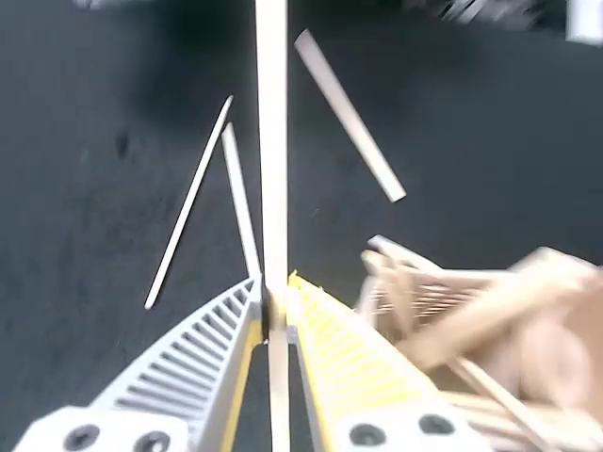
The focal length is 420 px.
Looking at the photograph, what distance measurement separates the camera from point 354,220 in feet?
1.37

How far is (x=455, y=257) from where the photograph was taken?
1.311ft

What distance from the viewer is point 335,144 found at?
1.471 ft

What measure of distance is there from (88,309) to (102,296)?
16 millimetres

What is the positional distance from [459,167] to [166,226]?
0.983ft

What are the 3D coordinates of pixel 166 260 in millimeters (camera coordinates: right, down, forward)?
(-127, 35, 404)

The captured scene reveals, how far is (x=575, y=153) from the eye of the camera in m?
0.43

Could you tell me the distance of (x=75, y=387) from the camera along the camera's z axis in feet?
1.19

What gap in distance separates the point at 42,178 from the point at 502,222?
45.3cm

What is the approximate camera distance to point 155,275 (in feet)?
1.31

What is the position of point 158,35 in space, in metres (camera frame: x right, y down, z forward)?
(-0.165, -0.220, 0.499)

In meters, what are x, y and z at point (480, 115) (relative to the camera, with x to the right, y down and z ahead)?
(0.191, -0.115, 0.454)

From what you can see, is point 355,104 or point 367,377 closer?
point 367,377

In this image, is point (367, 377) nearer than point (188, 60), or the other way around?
point (367, 377)

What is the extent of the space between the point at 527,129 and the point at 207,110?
0.34 metres

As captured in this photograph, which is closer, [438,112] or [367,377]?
[367,377]

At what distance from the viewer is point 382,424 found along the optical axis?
76 millimetres

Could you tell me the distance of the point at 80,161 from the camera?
0.43 meters

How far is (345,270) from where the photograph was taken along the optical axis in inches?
15.77

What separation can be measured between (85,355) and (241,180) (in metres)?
0.21

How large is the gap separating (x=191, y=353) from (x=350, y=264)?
313mm
